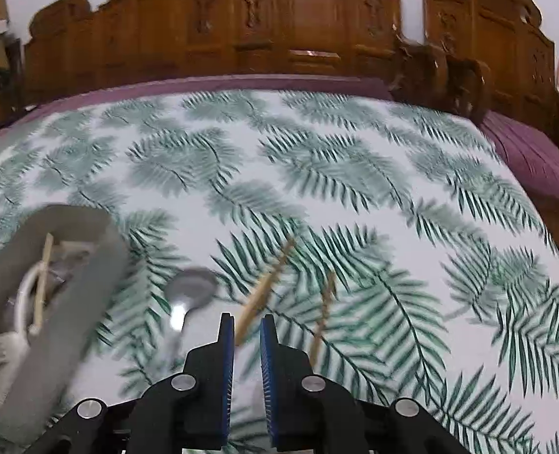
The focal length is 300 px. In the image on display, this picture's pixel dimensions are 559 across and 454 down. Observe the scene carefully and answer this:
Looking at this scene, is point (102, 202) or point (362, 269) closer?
point (362, 269)

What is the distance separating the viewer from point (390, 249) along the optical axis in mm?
267

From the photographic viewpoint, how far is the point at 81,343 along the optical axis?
180mm

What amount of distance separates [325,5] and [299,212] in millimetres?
1115

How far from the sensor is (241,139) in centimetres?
42.9

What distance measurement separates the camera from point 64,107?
3.720 feet

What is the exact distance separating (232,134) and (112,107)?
405 mm

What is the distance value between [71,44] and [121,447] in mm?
1873

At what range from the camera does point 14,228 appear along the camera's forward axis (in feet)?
0.97

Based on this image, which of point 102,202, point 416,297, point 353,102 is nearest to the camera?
point 416,297

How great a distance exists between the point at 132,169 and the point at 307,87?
80.6 centimetres

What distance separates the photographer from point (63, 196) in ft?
1.12

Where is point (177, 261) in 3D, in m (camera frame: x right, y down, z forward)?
(-0.089, 0.030, 0.255)

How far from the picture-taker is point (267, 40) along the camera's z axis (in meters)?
1.07

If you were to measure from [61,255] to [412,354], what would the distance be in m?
0.34

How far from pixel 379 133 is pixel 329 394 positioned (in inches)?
17.68

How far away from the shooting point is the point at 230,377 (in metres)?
0.08

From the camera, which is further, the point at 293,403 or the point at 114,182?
the point at 114,182

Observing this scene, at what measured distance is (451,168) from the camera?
383 mm

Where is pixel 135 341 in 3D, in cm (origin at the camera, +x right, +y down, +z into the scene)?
(-10.6, 8.5, 19.6)

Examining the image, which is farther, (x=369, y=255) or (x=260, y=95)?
(x=260, y=95)

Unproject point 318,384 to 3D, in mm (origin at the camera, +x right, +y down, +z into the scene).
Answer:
(12, 45, 78)

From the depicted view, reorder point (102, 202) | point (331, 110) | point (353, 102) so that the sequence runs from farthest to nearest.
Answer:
point (353, 102)
point (331, 110)
point (102, 202)
